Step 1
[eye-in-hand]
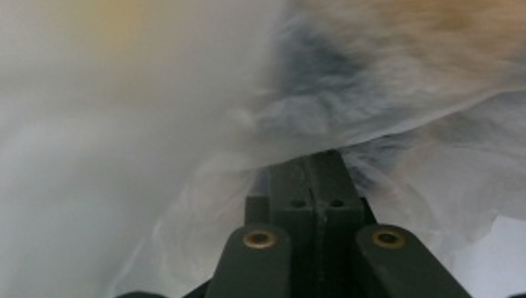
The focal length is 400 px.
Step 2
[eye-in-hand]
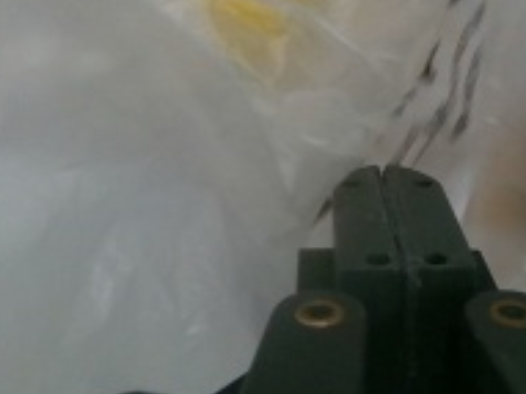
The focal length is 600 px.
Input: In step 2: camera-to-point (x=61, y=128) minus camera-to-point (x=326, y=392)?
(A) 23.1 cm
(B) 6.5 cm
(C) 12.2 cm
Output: (C)
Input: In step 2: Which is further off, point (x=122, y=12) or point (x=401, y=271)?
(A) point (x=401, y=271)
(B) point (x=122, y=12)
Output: (B)
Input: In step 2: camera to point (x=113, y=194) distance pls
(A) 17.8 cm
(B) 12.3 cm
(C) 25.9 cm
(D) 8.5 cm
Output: (A)
